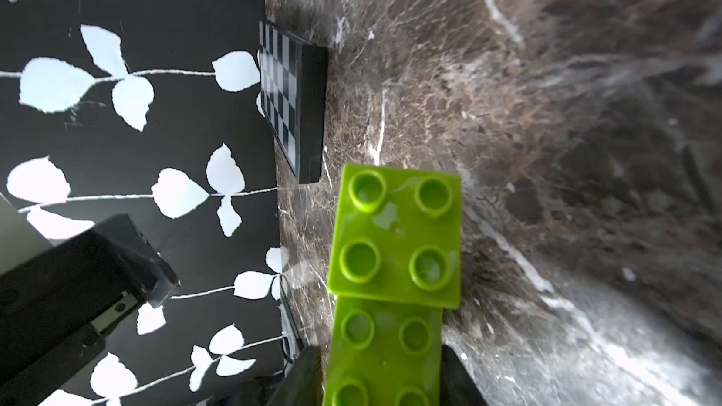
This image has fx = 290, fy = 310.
gripper advance to level with the checkered board located at (294, 62) (metres) = 0.26
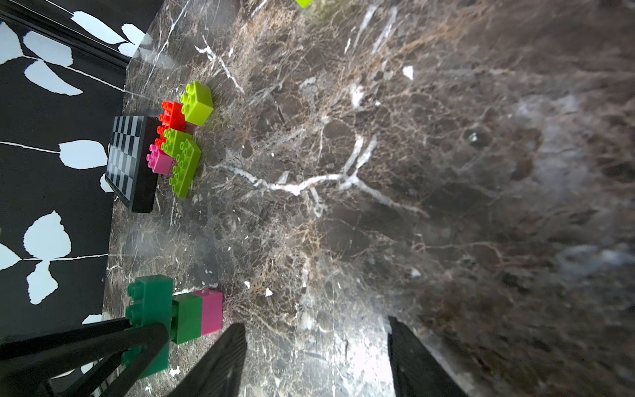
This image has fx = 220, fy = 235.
gripper advance to level with the pink block located at (212, 296) (metres) = 0.08
